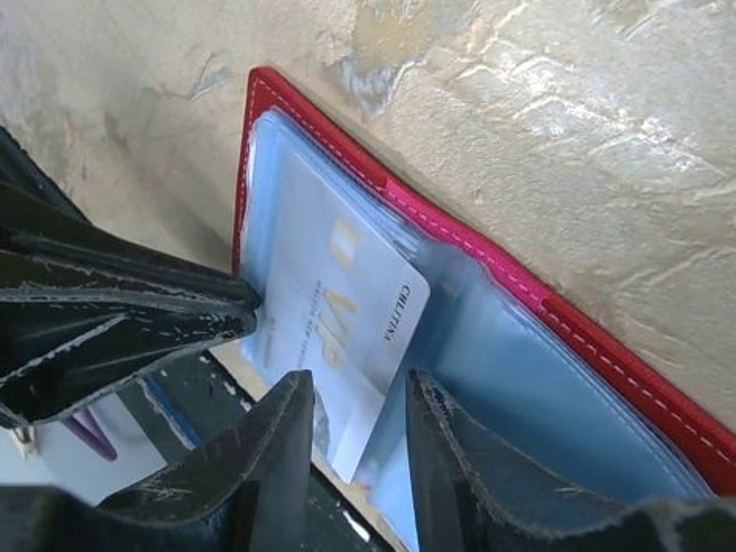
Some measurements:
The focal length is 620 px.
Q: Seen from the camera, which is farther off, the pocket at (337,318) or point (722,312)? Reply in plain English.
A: Between the pocket at (337,318) and point (722,312), the more distant from the lens is the pocket at (337,318).
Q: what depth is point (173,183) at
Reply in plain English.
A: In camera coordinates, point (173,183) has a depth of 233 mm.
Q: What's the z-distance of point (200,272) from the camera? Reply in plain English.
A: In this image, the depth of point (200,272) is roughly 180 mm.
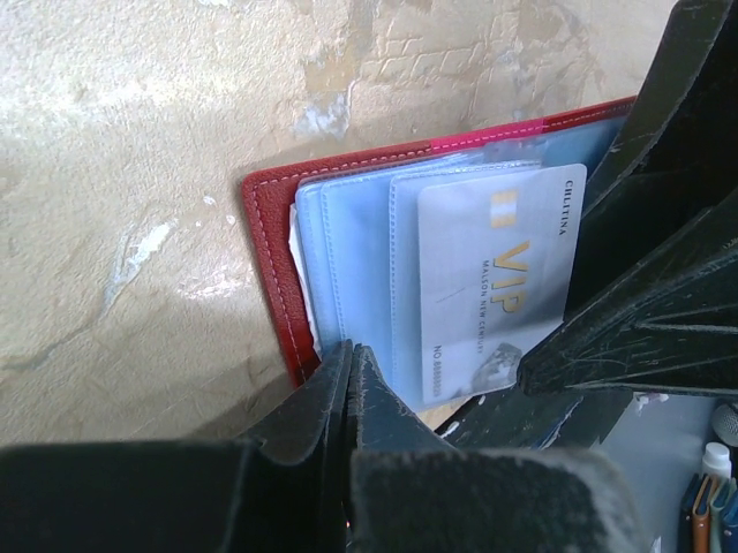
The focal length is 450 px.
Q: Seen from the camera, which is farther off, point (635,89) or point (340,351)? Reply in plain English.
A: Between point (635,89) and point (340,351), the more distant from the lens is point (635,89).
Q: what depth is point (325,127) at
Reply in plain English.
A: In camera coordinates, point (325,127) has a depth of 139 mm.
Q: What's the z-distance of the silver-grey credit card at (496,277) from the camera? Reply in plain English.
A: In this image, the depth of the silver-grey credit card at (496,277) is roughly 150 mm.
